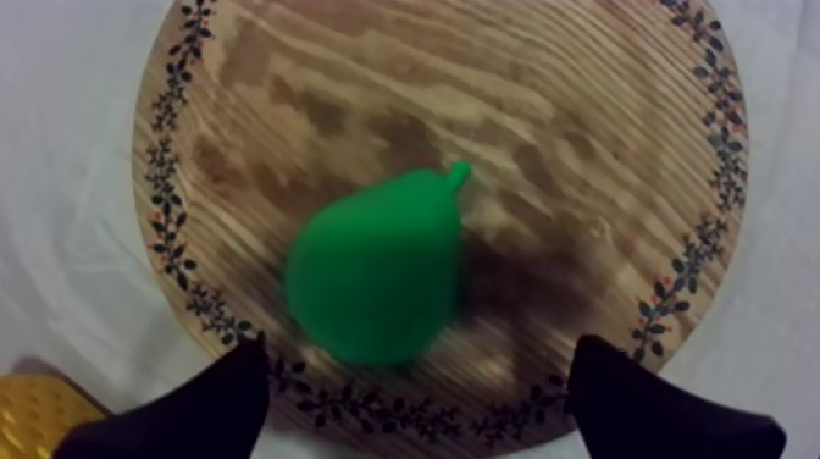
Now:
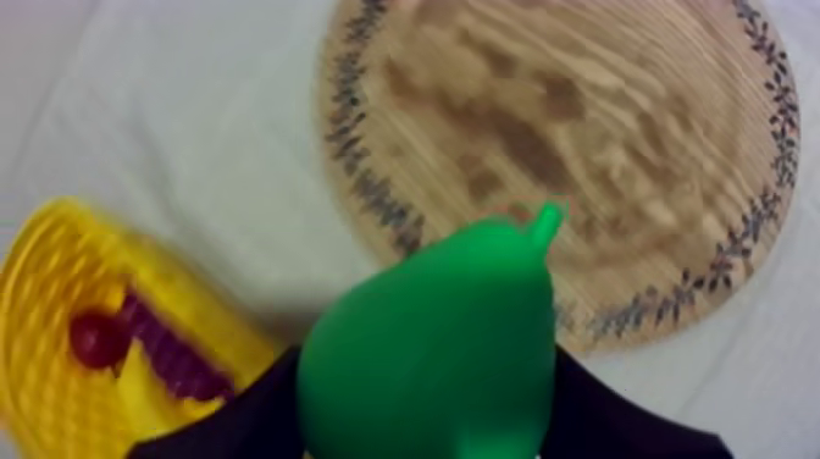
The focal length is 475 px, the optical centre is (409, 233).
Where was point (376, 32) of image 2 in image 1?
[184, 106]
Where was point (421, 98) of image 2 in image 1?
[242, 180]
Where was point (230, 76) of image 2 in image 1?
[62, 181]
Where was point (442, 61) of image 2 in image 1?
[258, 128]
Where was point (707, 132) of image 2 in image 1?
[616, 153]
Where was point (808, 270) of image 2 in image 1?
[768, 298]
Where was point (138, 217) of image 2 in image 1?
[26, 338]
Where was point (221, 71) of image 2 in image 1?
[55, 177]
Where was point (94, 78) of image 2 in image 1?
out of view
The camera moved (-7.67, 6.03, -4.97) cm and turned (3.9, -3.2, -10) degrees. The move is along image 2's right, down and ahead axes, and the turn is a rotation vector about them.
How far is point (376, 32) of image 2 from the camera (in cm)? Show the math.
In image 1: (184, 106)
Lens distortion: too large to triangulate
Depth ≈ 29.4 cm
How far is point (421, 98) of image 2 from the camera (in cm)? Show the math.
In image 1: (242, 180)
Lens distortion: too large to triangulate
Depth ≈ 29.0 cm
